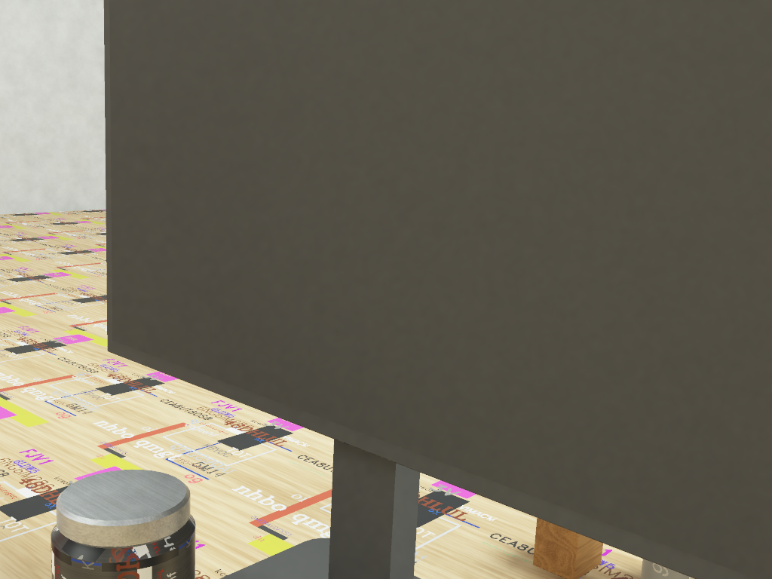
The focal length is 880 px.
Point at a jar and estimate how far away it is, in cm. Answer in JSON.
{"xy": [124, 528], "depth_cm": 43.6}
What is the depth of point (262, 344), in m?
0.610
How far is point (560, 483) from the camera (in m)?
0.461
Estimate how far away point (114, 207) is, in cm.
71.6
